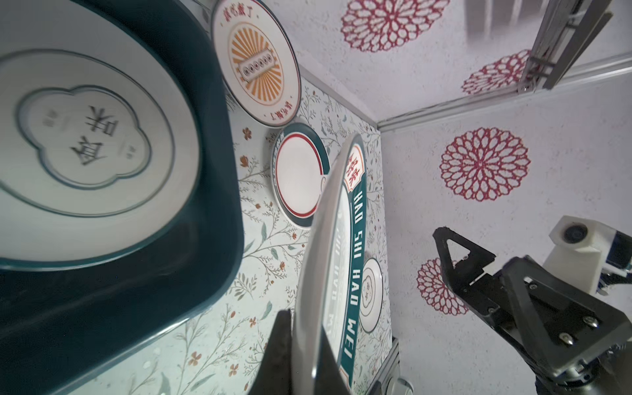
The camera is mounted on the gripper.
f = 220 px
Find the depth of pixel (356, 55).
~47.2 cm

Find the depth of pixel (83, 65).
~17.4 cm

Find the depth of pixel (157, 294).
~20.3 cm

